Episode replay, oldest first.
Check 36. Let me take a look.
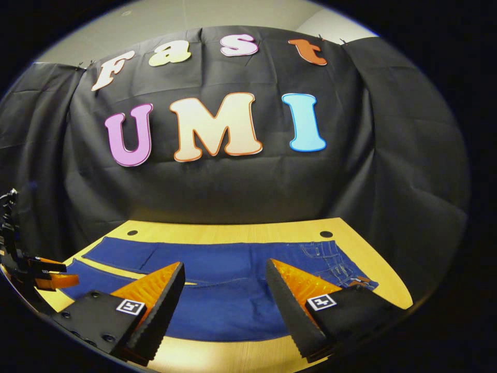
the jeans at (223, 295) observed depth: 32.7 centimeters
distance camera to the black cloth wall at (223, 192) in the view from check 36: 73.2 centimeters
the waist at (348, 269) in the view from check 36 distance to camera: 36.3 centimeters
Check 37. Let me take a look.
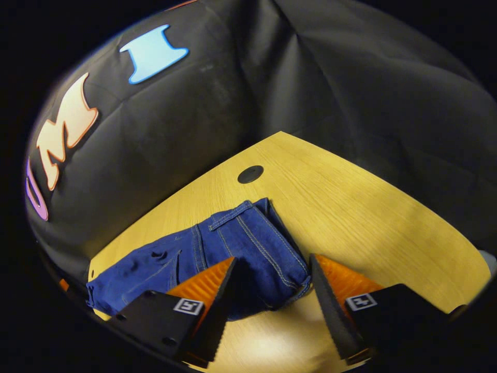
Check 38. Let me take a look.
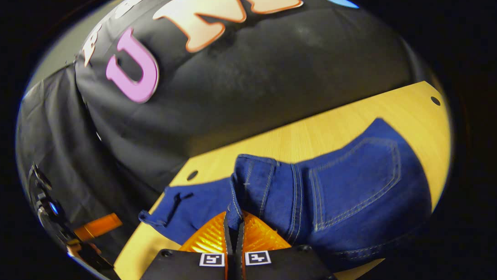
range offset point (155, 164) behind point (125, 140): 8.4 centimeters
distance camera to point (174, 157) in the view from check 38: 44.5 centimeters
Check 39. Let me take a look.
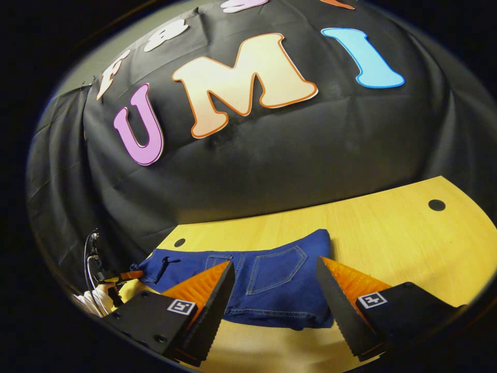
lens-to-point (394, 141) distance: 33.9 centimeters
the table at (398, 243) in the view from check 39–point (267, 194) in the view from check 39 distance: 42.9 centimeters
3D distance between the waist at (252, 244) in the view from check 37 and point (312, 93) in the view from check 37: 52.5 centimeters
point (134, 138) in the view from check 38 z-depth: 36.2 centimeters
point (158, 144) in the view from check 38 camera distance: 40.8 centimeters
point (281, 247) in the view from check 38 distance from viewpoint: 7.0 centimeters
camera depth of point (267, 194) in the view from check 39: 53.0 centimeters
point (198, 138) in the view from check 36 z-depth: 66.6 centimeters
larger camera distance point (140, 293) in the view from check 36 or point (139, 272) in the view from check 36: Point (139, 272) in the view from check 36
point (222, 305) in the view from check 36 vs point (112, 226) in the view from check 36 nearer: Point (222, 305) in the view from check 36
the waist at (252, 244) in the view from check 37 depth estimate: 15.7 centimeters
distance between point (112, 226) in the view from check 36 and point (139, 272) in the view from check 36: 59.8 centimeters
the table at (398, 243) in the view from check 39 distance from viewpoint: 26.9 centimeters
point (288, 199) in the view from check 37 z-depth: 21.7 centimeters
